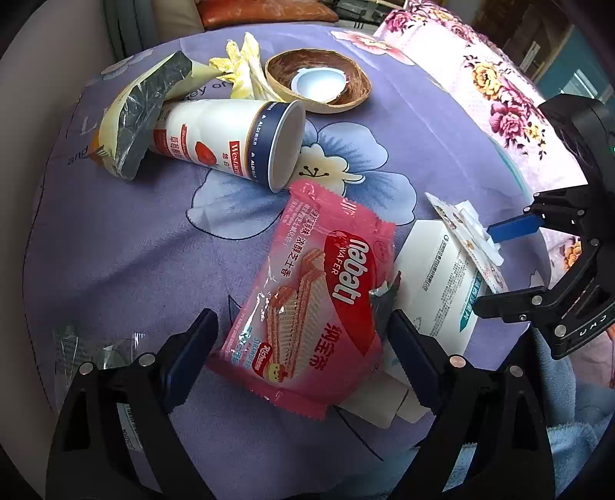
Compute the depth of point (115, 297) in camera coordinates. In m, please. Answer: Maybe 0.115 m.
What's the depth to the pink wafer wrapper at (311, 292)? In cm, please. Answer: The camera is 10.2 cm from the pink wafer wrapper at (311, 292).
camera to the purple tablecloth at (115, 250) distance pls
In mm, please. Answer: That's 125 mm.
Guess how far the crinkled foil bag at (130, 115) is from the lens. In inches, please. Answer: It's about 4.1 in away.
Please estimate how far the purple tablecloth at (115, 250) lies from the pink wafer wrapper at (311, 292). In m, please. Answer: Close to 0.135 m.
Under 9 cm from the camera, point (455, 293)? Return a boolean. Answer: False
